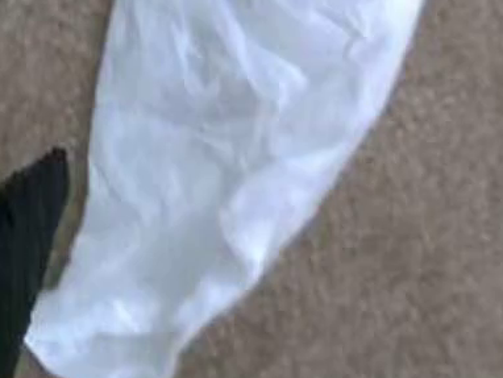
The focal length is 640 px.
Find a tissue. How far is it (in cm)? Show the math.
Location: (240, 81)
Opposite edges: (110, 20), (382, 112)
Size in the image = sqrt((382 - 110)^2 + (112 - 20)^2) = 287 px
True size: about 7.3 cm
Depth = focal length * true size / size in the image = 640 * 7.3 / 287 = 16.3 cm
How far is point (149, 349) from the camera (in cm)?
15.4
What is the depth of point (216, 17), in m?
0.163
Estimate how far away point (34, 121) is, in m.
0.169
